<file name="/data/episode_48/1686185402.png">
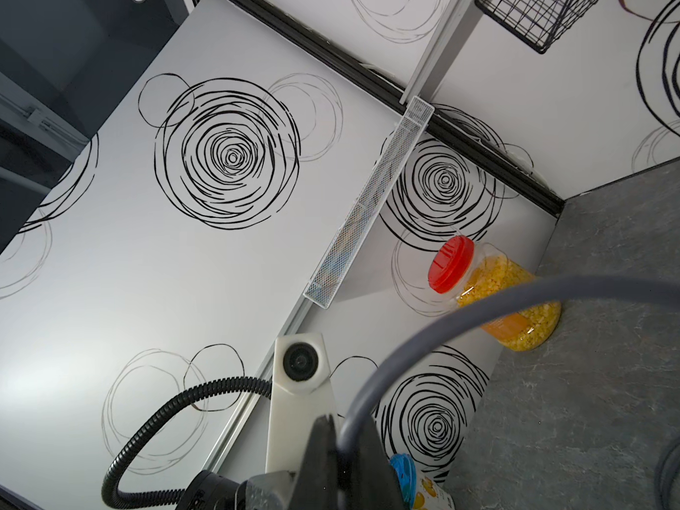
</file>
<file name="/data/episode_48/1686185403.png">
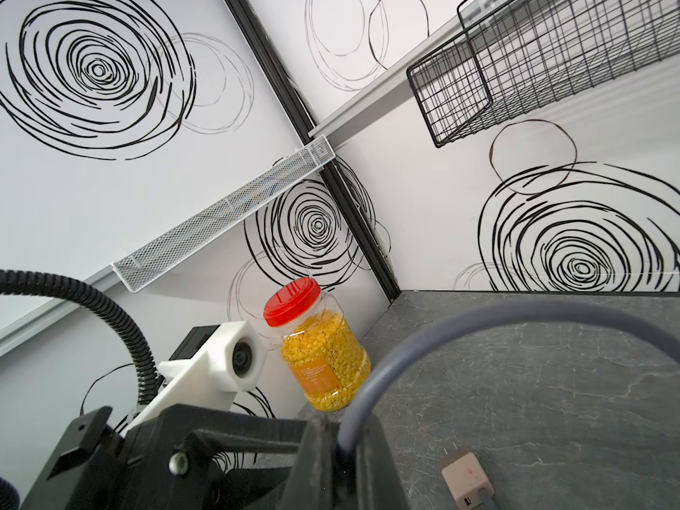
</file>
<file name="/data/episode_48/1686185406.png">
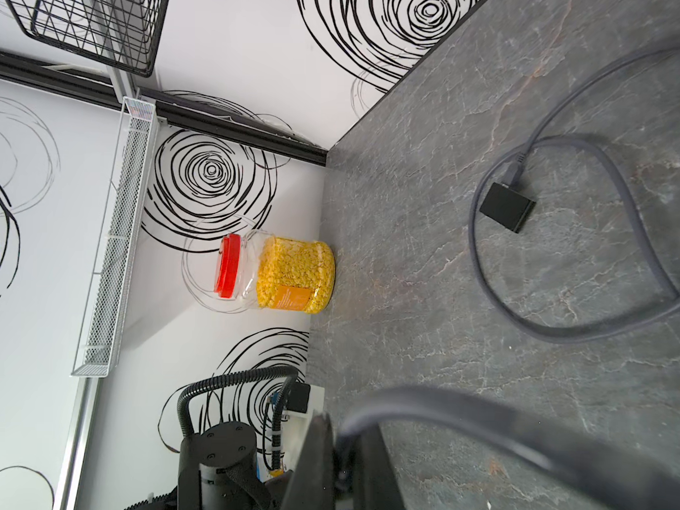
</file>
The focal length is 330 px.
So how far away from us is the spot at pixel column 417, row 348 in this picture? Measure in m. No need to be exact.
Around 0.38 m.
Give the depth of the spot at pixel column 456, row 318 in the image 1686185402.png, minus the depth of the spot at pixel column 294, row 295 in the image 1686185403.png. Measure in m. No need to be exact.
-0.49 m.
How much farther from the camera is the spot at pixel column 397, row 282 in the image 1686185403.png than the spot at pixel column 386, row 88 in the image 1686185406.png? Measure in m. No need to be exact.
0.31 m.
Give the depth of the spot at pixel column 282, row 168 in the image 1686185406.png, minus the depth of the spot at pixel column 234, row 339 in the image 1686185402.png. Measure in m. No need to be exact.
0.12 m.
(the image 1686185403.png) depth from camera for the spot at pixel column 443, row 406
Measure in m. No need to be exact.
Around 0.48 m.
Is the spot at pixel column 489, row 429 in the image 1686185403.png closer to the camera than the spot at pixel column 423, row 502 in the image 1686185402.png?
Yes.
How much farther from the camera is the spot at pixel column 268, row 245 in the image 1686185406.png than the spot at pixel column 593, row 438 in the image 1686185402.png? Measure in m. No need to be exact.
0.18 m.
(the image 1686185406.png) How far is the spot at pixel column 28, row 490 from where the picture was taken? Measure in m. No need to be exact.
Around 0.57 m.
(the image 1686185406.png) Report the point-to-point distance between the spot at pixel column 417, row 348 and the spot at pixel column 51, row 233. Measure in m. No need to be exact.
Around 0.67 m.
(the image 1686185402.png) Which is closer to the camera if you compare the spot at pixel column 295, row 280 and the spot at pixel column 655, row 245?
The spot at pixel column 655, row 245.
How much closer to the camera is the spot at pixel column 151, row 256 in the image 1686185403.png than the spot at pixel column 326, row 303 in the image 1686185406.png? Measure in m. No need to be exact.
0.11 m.
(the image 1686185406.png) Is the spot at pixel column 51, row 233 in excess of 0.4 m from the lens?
Yes.
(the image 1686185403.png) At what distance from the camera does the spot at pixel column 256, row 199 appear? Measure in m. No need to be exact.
Around 0.65 m.
